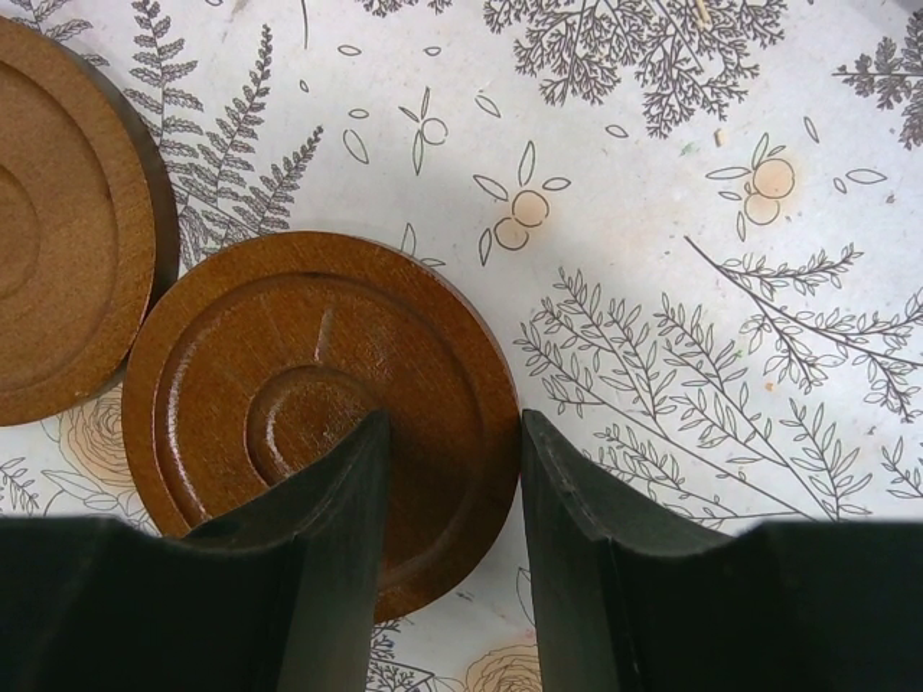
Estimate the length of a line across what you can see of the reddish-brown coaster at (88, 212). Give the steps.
True span ≈ 8.5 cm
Edge pixels: (89, 67), (89, 394)
Span in the image = 394 - 67 = 327 px
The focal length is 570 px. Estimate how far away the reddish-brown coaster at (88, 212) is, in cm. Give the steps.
Depth = focal length · true span / span in the image = 570 · 8.5 / 327 = 14.8 cm
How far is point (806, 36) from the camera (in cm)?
13.4
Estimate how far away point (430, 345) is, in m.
0.146
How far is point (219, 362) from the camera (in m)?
0.151
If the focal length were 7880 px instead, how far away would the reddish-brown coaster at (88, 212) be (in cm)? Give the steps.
Depth = focal length · true span / span in the image = 7880 · 8.5 / 327 = 204.8 cm
